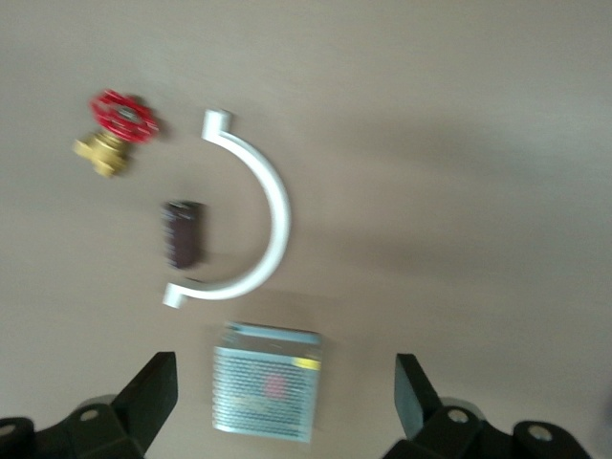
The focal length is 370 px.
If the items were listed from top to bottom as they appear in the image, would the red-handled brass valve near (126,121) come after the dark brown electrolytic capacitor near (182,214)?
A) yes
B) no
B) no
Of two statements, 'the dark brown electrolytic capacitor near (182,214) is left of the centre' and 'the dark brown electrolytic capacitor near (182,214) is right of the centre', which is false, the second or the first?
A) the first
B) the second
B) the second
